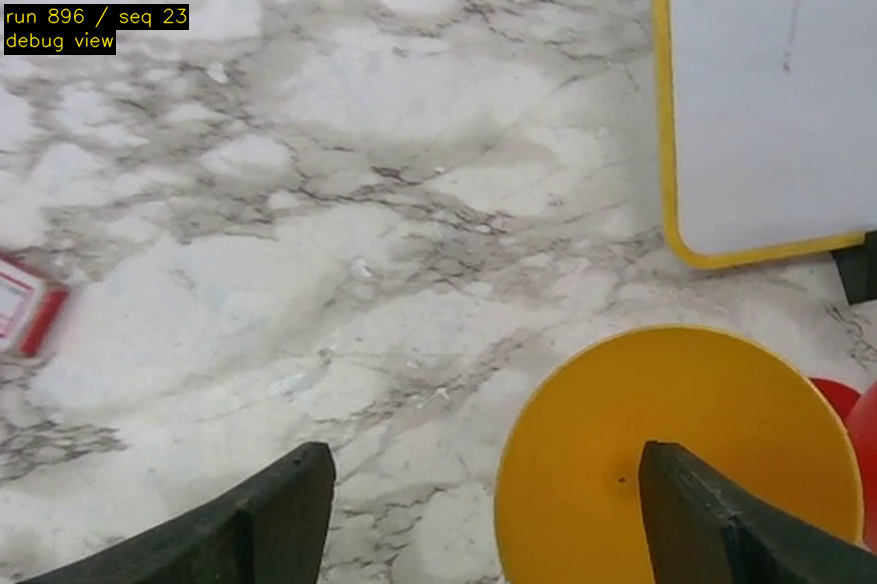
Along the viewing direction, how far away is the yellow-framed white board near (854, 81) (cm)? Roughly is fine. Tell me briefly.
Somewhere near 27 cm.

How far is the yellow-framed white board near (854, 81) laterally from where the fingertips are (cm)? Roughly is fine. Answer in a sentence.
My estimate is 14 cm to the right.

